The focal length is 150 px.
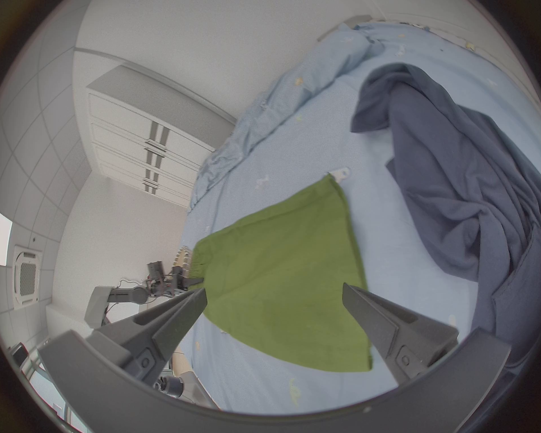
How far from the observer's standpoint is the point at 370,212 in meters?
0.172

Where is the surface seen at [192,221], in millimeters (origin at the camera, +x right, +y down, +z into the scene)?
(-588, 33, 1029)

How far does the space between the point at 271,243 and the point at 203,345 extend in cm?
44.2

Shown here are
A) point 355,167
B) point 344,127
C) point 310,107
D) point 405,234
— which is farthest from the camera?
point 310,107

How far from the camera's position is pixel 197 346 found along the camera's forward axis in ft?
1.267

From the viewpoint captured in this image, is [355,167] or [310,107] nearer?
[355,167]

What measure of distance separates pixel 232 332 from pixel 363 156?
1.319 feet

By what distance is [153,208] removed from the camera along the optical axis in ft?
7.273

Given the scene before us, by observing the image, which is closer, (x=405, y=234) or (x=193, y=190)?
(x=405, y=234)

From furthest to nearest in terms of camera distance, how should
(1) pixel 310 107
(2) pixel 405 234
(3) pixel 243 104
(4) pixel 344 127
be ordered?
(3) pixel 243 104 → (1) pixel 310 107 → (4) pixel 344 127 → (2) pixel 405 234

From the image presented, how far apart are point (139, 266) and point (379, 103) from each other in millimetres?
3712

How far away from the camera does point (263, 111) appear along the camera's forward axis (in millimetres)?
512

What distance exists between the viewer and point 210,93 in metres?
1.174

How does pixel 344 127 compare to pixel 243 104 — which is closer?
pixel 344 127

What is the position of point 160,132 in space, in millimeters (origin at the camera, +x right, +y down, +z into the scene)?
(-1020, -776, 1050)

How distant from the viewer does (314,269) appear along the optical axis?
186 mm

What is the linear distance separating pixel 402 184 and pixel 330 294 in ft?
0.515

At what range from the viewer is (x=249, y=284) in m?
0.247

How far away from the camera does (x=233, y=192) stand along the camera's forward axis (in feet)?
1.831

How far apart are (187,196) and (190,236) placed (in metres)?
1.491

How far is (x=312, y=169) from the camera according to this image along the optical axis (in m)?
0.282

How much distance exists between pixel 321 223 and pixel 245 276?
18.2cm

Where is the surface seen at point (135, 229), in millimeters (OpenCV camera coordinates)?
(-2458, 238, 2095)
